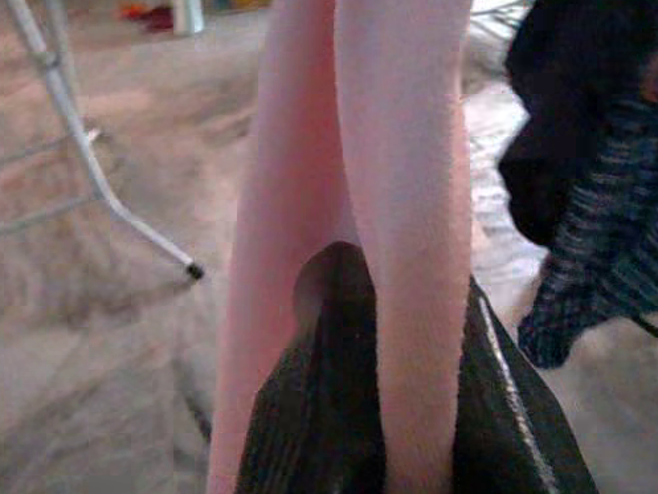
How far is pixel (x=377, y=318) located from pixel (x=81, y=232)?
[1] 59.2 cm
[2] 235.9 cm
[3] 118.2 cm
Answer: 3
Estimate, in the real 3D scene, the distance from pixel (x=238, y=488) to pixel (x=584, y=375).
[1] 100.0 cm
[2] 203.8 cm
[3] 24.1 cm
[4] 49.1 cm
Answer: 1
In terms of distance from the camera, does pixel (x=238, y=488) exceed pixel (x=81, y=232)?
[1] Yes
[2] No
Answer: 2
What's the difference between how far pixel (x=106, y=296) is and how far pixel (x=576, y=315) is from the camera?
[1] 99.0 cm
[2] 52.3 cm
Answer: 2
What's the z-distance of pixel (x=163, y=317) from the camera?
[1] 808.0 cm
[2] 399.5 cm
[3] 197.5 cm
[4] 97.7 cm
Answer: 4
